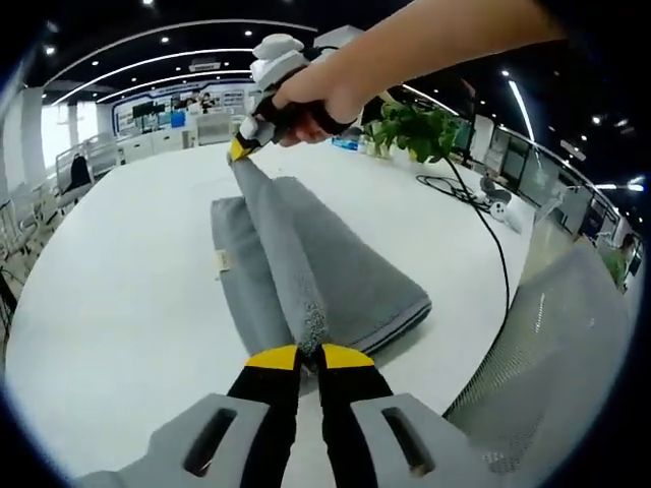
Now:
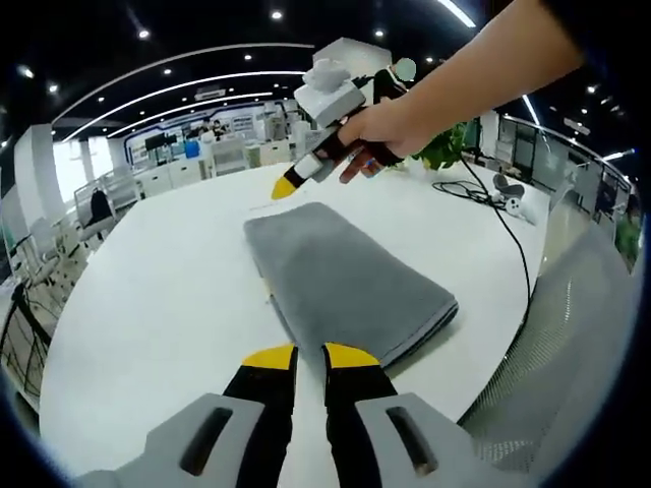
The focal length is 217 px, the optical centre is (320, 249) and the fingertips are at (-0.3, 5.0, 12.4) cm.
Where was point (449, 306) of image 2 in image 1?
[422, 304]
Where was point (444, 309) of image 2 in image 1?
[416, 307]
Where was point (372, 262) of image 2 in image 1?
[342, 246]
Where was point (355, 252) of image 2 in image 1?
[325, 233]
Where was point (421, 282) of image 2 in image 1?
[394, 274]
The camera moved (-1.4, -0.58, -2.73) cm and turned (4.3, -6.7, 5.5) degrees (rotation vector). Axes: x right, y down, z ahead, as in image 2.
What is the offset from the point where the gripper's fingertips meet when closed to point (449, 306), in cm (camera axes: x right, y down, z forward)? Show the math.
Same point in image 1: (422, 304)
Lens distortion: too large to triangulate
Depth ≈ 20.3 cm
Right of the camera ≈ 14.3 cm
Down from the camera ≈ 6.3 cm
From the fingertips = (right, down, depth) − fingertips = (14.3, 6.3, 20.3) − (-0.3, 5.0, 12.4) = (14.6, 1.3, 7.9) cm
Is that point where the fingertips would close? no
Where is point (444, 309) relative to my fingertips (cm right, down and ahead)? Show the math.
Same point in image 1: (416, 307)
Lens distortion: too large to triangulate
Depth ≈ 20.2 cm
Right of the camera ≈ 13.5 cm
Down from the camera ≈ 6.6 cm
From the fingertips = (right, down, depth) − fingertips = (13.5, 6.6, 20.2) − (-0.3, 5.0, 12.4) = (13.8, 1.6, 7.8) cm
Is that point where the fingertips would close? no
